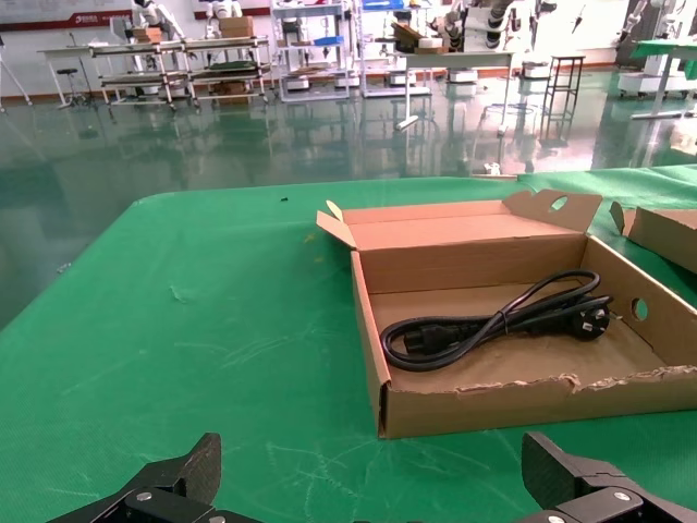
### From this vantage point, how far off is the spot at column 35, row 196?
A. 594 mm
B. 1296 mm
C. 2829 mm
C

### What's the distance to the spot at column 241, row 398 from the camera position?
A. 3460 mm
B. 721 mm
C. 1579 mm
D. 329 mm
D

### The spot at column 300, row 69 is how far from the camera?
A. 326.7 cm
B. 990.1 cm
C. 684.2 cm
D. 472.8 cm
D

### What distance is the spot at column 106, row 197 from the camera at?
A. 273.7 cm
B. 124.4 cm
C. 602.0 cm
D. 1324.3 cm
A

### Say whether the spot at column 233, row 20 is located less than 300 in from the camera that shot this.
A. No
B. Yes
B

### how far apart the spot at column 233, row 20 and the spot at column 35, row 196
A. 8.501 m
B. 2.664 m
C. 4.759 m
B

